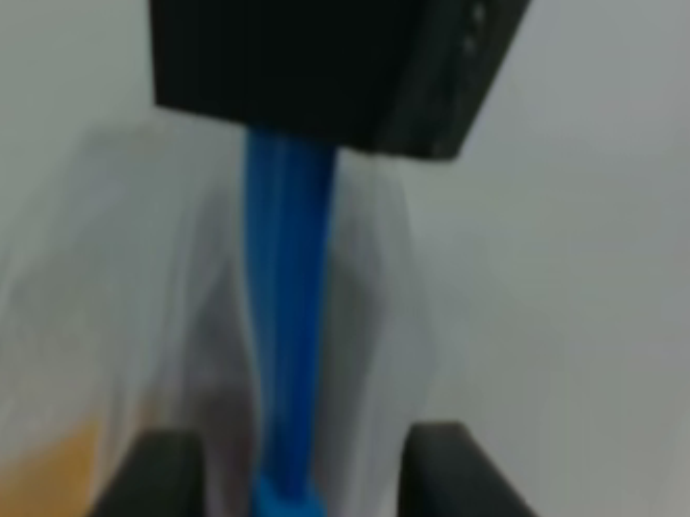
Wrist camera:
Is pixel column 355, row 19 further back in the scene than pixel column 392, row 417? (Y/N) N
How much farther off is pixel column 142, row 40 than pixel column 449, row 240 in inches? 2.2 inches
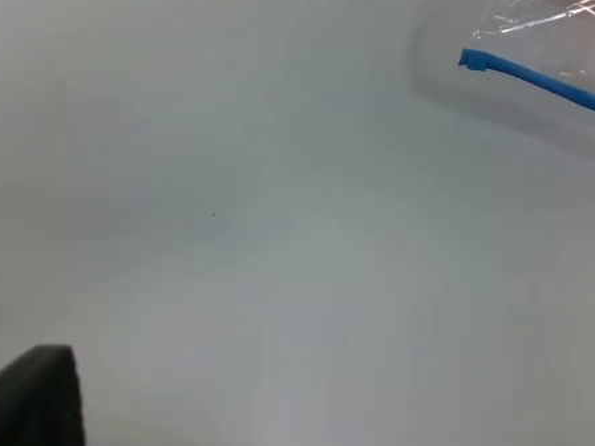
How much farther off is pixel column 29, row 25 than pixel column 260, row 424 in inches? 2.6 inches
